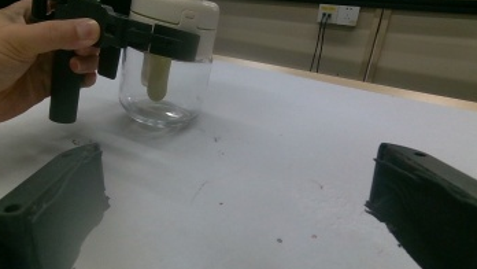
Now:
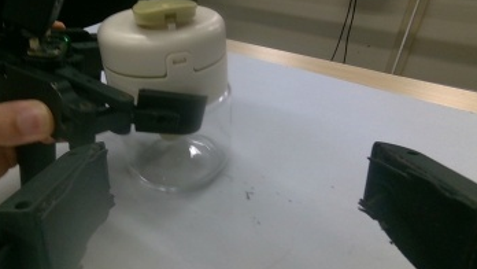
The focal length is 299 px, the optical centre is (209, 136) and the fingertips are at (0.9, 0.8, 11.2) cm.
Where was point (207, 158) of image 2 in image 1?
[181, 108]
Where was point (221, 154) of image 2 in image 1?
[194, 109]
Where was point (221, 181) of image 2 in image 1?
[195, 130]
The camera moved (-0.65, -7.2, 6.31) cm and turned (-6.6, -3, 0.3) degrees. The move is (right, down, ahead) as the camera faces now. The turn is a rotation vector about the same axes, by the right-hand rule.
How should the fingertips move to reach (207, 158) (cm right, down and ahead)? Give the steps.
Same point in image 1: (181, 108)
Lens distortion: small
Without the rotation = (181, 108) rotated by (6.6, 3, -0.3) degrees = (196, 73)
Disparity in y = 73 - 158 = -85 px
Pixels from centre = 73 - 136 = -63 px
Depth = (focal length * move down - pixels from centre * move ahead) / disparity = (299 * (-7.2) - (-63) * 6.31) / (-85) = (-2152.8 - (-397.53)) / (-85) = -1755.27 / (-85) = 20.7 cm
Right of the camera = (x - centre x) * depth / focal length = (207 - 209) * 20.7 / 299 = -0.1 cm
Down from the camera = (y - centre y) * depth / focal length = (158 - 136) * 20.7 / 299 = 1.5 cm
Offset = (right, down, depth) - fingertips = (-0.1, 1.5, 20.7) - (0.9, 0.8, 11.2) = (-1.0, 0.7, 9.5) cm
Between the fingers? no
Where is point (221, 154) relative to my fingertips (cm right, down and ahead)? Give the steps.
Same point in image 1: (194, 109)
Lens distortion: small
Without the rotation = (194, 109) rotated by (6.6, 3, -0.3) degrees = (209, 74)
Disparity in y = 74 - 154 = -80 px
Pixels from centre = 74 - 136 = -62 px
Depth = (focal length * move down - pixels from centre * move ahead) / disparity = (299 * (-7.2) - (-62) * 6.31) / (-80) = (-2152.8 - (-391.22)) / (-80) = -1761.58 / (-80) = 22.0 cm
Right of the camera = (x - centre x) * depth / focal length = (221 - 209) * 22.0 / 299 = 0.9 cm
Down from the camera = (y - centre y) * depth / focal length = (154 - 136) * 22.0 / 299 = 1.3 cm
Offset = (right, down, depth) - fingertips = (0.9, 1.3, 22.0) - (0.9, 0.8, 11.2) = (0.0, 0.5, 10.8) cm
Between the fingers? no
